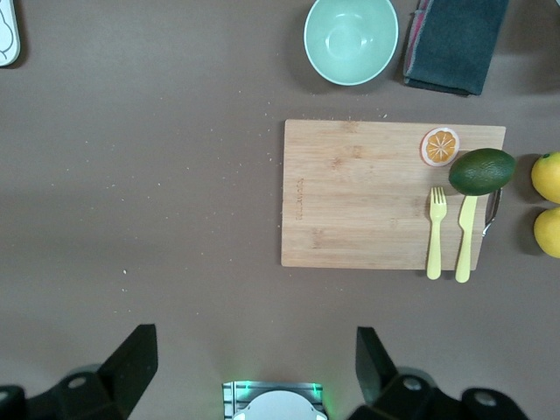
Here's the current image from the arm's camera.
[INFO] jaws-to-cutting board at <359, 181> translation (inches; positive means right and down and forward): (5.2, -2.5, 14.4)
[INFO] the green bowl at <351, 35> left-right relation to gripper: right
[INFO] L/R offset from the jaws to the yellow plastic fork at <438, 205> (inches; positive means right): 10.0
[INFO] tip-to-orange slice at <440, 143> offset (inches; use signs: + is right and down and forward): (9.8, -4.7, 13.7)
